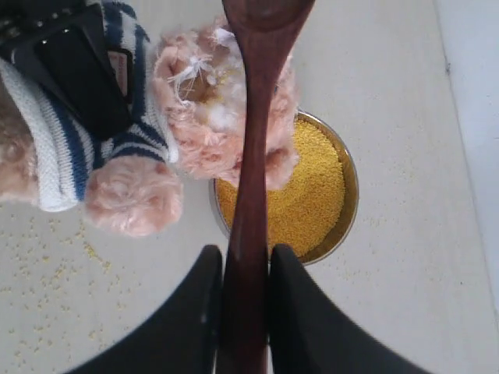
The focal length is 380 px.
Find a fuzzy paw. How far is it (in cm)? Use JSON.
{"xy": [134, 194], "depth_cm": 16.9}
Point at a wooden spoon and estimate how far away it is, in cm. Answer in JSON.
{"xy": [266, 26], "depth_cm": 12.3}
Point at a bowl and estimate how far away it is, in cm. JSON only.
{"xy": [340, 230], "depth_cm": 35.1}
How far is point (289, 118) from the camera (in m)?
0.239
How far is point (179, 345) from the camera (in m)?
0.066
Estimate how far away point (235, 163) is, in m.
0.240
